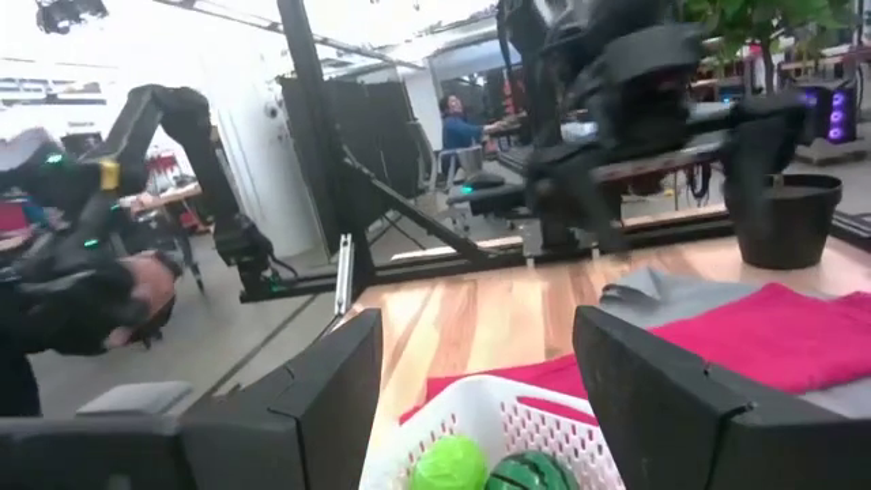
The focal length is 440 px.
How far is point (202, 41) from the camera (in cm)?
371.0
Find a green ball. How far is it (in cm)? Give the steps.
Location: (452, 464)
Edges: (417, 462), (486, 462)
Size in pixels = 486 - 417 = 69 px
Real size ~ 4.4 cm
Distance = focal length * real size / size in pixels = 440 * 4.4 / 69 = 28.1 cm
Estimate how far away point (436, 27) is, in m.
4.630
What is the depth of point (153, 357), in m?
2.805
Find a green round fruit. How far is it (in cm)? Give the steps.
Location: (531, 470)
Edges: (494, 470), (569, 470)
Size in pixels = 569 - 494 = 75 px
Real size ~ 4.6 cm
Distance = focal length * real size / size in pixels = 440 * 4.6 / 75 = 27.0 cm
